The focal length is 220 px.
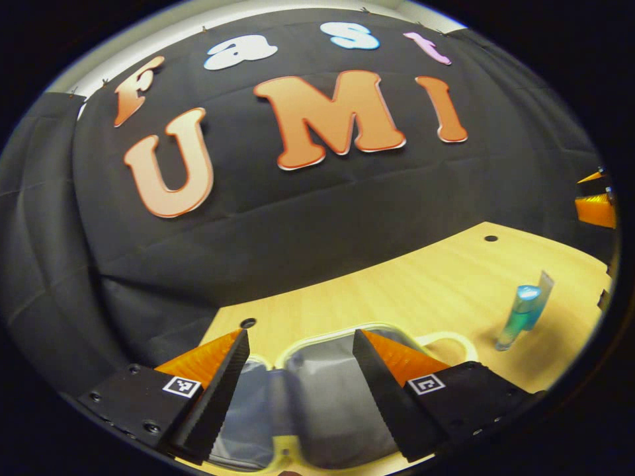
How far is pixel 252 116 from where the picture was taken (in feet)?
1.48

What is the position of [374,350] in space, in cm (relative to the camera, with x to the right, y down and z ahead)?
(3.6, 7.6, 10.8)

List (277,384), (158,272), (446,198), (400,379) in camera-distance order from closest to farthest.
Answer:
(400,379)
(277,384)
(158,272)
(446,198)

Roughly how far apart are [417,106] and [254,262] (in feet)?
2.62

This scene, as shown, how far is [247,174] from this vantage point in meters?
0.51

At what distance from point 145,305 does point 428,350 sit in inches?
35.04

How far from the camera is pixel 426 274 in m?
0.56

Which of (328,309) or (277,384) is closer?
(277,384)

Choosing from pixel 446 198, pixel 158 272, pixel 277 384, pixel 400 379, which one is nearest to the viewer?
pixel 400 379

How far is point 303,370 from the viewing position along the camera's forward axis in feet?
1.03

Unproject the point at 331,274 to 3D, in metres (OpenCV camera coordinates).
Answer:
(0.045, 0.134, 0.683)

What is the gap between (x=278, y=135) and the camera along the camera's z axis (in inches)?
19.22

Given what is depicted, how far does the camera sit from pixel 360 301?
1.772 ft

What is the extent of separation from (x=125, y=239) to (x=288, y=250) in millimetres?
555

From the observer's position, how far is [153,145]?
1.352 ft

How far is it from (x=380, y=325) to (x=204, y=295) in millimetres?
570

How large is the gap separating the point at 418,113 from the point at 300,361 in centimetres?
84.4

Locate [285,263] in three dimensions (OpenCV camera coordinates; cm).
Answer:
(-9.7, 8.8, 63.4)

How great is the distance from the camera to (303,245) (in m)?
0.62

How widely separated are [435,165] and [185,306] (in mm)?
1048

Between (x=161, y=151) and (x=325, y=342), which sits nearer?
(x=325, y=342)

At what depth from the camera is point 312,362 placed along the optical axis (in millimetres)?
333

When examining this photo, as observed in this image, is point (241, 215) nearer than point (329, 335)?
No
